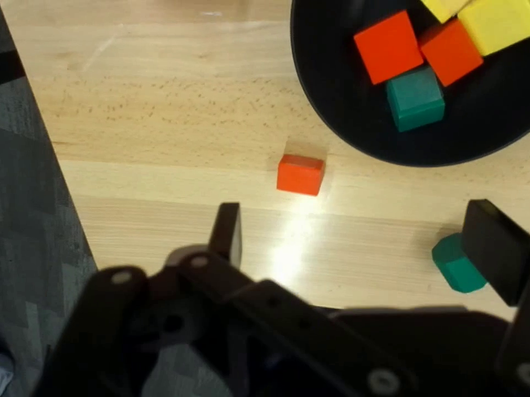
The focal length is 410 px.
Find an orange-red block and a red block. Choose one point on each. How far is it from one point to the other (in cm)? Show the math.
Orange-red block: pixel (302, 170), depth ~ 34.6 cm
Red block: pixel (387, 44), depth ~ 27.4 cm
Difference in the image plane ~ 9.7 cm
Depth difference = 34.6 - 27.4 = 7.2 cm
Straight-line distance = sqrt(difference in the image plane**2 + depth difference**2) = sqrt(9.7**2 + 7.2**2) = 12.1 cm
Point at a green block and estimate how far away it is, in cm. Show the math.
Location: (414, 95)
Edge pixels: (407, 72), (423, 124)
Size in the image = sqrt((423 - 407)**2 + (124 - 72)**2) = 54 px
Actual size ~ 3.8 cm
Distance = focal length * actual size / size in the image = 410 * 3.8 / 54 = 28.9 cm
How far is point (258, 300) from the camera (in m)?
0.09
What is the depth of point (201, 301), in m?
0.11
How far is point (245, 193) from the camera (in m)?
0.40
